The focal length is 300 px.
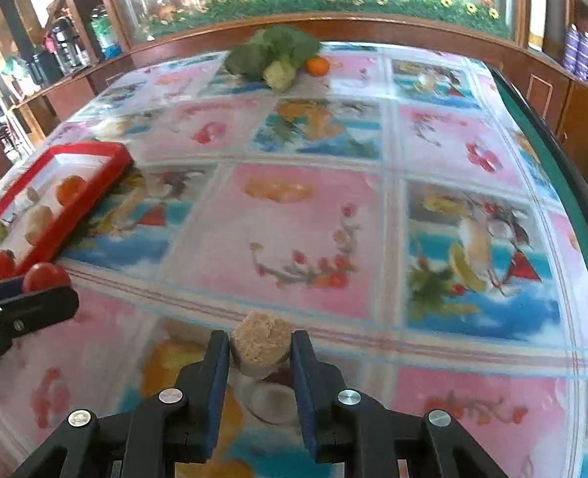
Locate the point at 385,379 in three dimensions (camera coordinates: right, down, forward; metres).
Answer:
(0.048, 0.069, 0.137)

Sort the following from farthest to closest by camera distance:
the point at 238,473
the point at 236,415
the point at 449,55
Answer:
the point at 449,55 → the point at 236,415 → the point at 238,473

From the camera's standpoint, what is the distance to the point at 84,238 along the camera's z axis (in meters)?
0.224

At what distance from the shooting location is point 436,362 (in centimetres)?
13.9

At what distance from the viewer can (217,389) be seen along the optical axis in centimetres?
8.3

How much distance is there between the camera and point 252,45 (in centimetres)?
35.8

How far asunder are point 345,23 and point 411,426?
1.247 m

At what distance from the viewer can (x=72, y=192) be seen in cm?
23.6

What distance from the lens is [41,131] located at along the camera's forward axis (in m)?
1.485

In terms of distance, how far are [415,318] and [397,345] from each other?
0.020 metres

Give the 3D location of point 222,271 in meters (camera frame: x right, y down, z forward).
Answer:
(-0.045, 0.021, 0.189)

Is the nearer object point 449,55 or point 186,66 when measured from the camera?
point 449,55

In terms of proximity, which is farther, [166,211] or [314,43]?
[314,43]

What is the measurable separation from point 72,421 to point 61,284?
10.0cm

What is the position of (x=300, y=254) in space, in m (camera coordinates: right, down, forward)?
(0.004, 0.010, 0.193)

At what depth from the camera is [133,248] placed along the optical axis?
0.210 metres

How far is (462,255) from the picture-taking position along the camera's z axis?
181mm

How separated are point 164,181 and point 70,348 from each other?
0.169m

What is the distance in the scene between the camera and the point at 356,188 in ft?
0.748

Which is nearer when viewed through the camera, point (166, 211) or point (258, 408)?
point (258, 408)

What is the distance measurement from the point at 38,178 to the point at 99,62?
1.304 metres

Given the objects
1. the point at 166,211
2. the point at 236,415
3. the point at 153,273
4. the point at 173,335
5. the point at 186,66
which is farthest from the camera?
the point at 186,66

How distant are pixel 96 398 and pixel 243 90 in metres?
0.395
